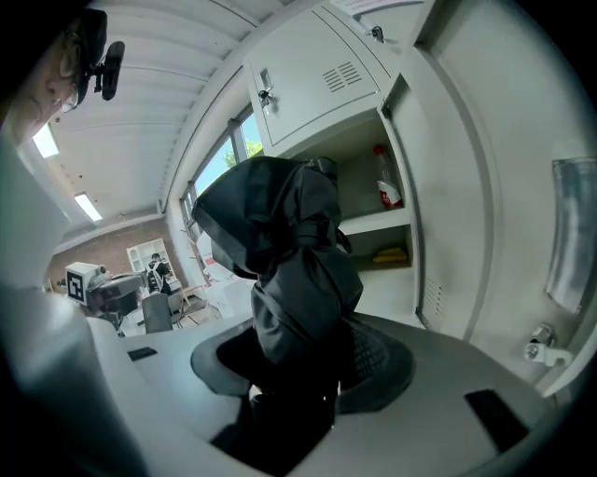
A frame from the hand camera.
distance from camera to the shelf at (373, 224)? It's about 0.314 m away.
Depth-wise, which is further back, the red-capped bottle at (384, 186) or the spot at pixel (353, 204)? The spot at pixel (353, 204), I'd say.
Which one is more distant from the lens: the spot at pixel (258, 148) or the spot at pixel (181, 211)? The spot at pixel (181, 211).
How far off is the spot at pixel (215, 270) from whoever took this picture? The depth is 1.246 m.
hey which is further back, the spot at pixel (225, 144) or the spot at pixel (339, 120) The more distant is the spot at pixel (225, 144).
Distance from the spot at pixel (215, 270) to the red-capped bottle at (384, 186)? Roughly 1.471 m.
